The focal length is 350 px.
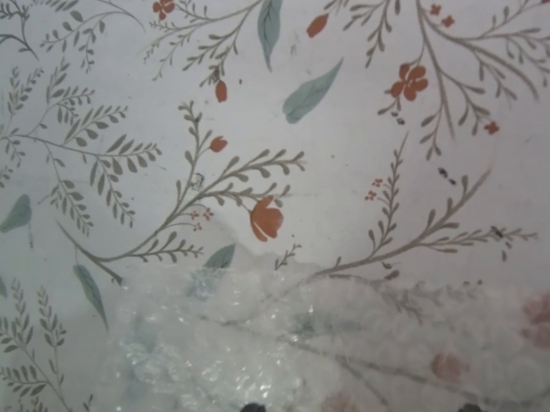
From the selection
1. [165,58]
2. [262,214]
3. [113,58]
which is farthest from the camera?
[113,58]

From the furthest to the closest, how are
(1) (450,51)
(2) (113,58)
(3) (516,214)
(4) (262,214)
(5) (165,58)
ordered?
(2) (113,58) → (5) (165,58) → (4) (262,214) → (1) (450,51) → (3) (516,214)

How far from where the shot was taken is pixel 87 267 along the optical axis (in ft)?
0.672

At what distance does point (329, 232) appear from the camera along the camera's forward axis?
13.1 centimetres

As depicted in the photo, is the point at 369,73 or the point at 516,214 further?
the point at 369,73

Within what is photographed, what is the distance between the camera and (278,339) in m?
0.136

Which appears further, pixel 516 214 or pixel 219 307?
pixel 219 307

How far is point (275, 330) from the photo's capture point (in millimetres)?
137

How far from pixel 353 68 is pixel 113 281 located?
147mm

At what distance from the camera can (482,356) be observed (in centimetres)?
9.4

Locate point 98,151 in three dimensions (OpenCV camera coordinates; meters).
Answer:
(-0.089, -0.026, 0.217)

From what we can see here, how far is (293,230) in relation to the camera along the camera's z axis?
14.0cm

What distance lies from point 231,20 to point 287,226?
9.9 cm

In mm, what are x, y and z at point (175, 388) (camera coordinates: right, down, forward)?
(-40, 73, 160)

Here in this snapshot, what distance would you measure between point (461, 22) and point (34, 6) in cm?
27.5

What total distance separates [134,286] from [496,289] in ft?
0.522

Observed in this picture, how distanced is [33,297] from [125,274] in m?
0.071

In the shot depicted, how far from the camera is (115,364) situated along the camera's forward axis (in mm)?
182

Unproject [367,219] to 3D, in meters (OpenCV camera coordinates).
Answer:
(0.034, 0.004, 0.124)

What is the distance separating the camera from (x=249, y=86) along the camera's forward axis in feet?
0.546

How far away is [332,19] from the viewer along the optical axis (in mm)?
148

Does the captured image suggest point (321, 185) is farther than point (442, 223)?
Yes

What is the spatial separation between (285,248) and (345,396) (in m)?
0.056
